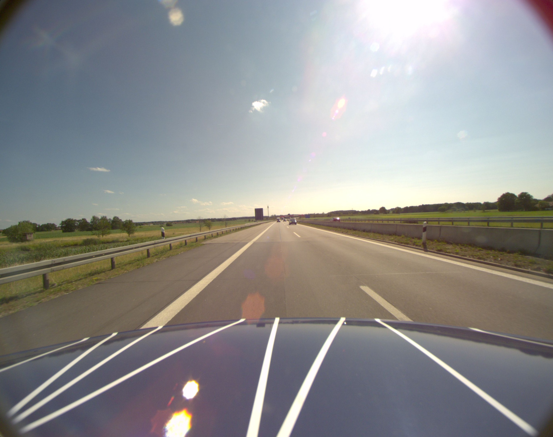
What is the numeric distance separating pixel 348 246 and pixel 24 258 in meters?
32.2

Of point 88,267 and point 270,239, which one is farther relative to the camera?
point 270,239

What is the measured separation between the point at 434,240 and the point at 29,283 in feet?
46.7

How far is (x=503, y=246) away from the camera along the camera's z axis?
22.0ft

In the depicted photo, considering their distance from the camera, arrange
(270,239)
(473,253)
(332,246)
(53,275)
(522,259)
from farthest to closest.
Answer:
(270,239), (332,246), (473,253), (522,259), (53,275)

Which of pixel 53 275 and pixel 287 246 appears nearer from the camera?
pixel 53 275

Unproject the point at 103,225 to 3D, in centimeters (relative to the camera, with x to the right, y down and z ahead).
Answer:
(-6867, 188, 7667)

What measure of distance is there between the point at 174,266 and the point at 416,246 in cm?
1082

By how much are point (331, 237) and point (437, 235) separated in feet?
24.3

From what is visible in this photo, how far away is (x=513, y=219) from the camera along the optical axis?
17.3 meters

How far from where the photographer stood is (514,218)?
17262mm

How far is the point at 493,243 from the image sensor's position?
705cm

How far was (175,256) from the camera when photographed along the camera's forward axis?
30.8 ft

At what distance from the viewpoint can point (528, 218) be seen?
16292 mm

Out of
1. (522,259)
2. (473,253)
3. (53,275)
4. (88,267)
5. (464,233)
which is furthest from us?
(464,233)

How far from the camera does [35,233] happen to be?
58551 mm

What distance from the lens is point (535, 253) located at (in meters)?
5.87

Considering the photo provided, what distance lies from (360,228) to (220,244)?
42.7 ft

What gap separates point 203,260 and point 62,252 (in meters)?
26.5

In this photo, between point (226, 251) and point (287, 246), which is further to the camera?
point (287, 246)

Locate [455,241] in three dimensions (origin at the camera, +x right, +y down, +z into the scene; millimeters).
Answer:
(7806, 921, 8529)

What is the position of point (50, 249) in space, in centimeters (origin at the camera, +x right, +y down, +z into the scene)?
(-2481, 319, 2126)

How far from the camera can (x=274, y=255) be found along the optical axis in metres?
8.72
